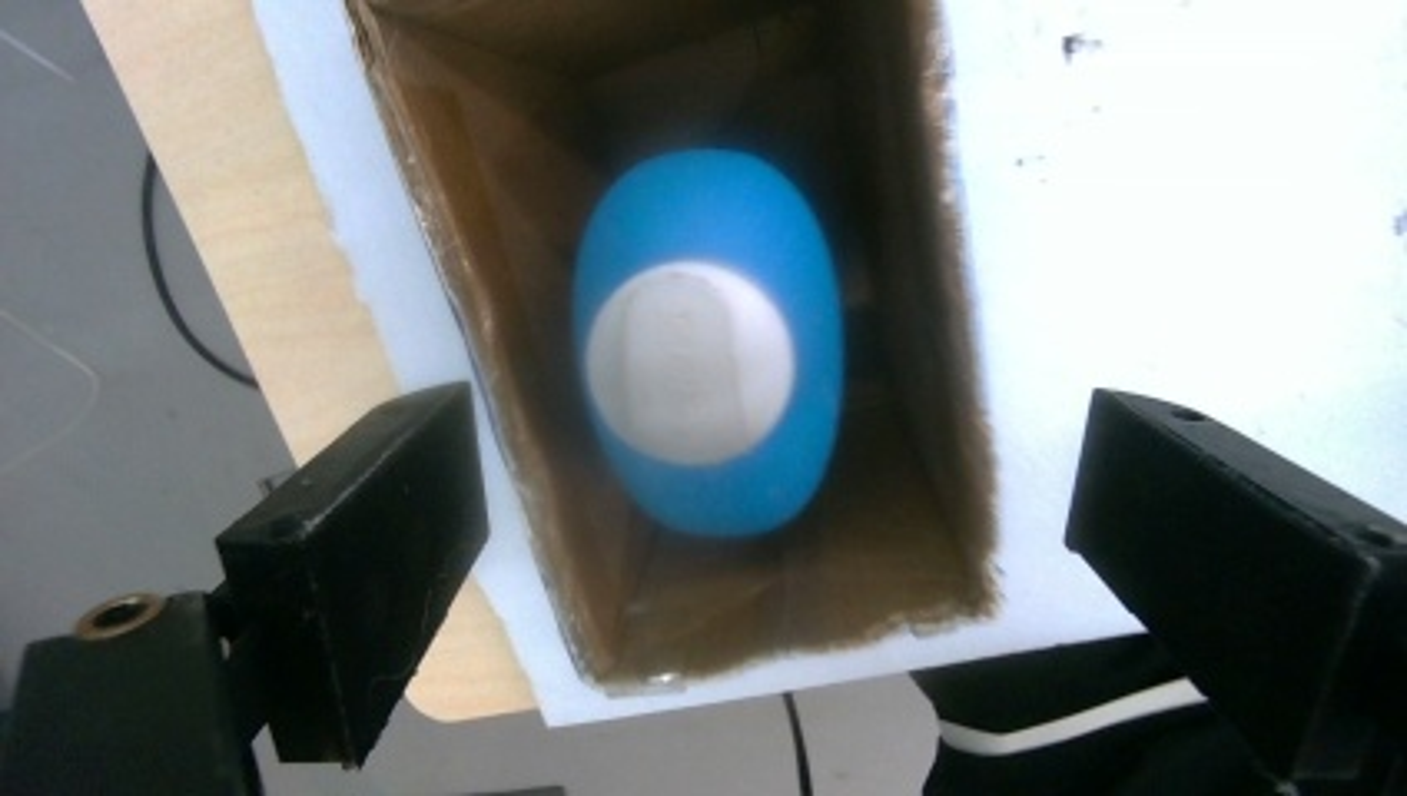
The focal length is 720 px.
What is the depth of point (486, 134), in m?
0.169
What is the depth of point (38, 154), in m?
1.013
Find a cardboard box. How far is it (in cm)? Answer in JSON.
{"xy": [535, 91], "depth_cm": 21.5}
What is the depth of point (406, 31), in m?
0.138
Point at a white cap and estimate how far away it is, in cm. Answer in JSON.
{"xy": [691, 356], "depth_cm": 11.2}
